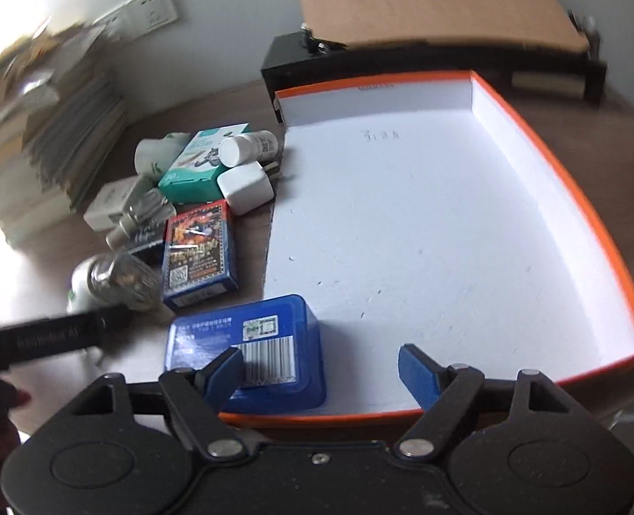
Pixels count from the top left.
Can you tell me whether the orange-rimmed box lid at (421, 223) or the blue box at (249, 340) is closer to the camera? Going with the blue box.
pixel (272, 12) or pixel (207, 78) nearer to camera Pixel (272, 12), by the look of it.
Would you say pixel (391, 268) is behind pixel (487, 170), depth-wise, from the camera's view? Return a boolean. False
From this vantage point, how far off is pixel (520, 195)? Roughly 23.5 cm from the viewpoint.
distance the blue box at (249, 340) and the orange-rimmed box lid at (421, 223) It's about 15.2 cm.
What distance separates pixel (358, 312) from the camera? About 20.1 cm from the camera.
